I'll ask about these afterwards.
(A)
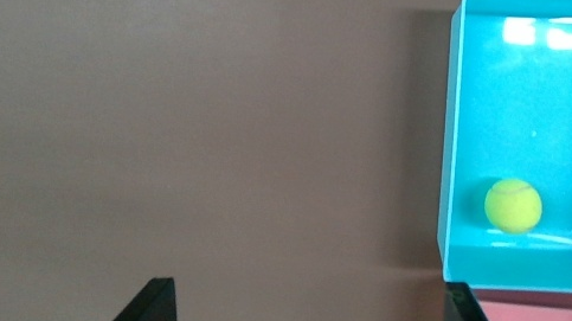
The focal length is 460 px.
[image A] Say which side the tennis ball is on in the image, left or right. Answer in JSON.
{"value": "right"}

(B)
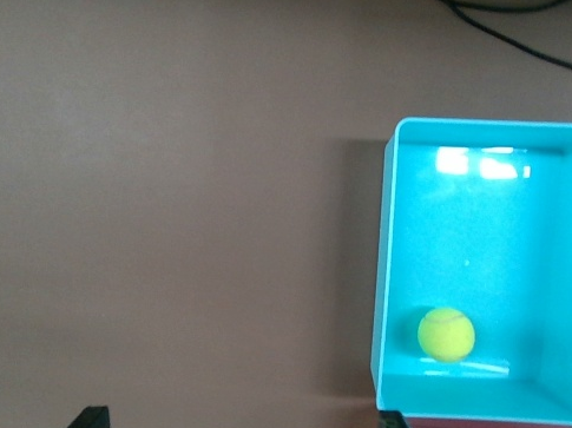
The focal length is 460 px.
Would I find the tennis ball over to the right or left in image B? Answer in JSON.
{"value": "right"}

